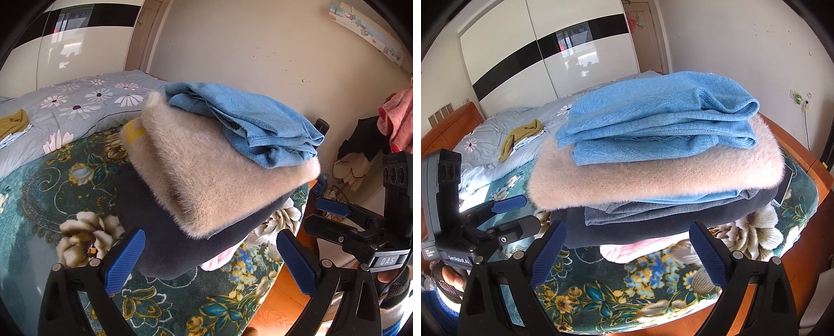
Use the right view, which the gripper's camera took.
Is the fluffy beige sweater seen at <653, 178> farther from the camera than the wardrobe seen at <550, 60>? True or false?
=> false
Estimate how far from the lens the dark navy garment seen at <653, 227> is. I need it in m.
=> 0.212 m
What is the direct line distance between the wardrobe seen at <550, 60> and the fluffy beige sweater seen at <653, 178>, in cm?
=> 194.9 cm
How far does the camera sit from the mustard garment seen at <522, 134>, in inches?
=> 26.6 in
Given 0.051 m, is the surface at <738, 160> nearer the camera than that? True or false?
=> false
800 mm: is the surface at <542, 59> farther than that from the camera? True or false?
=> true
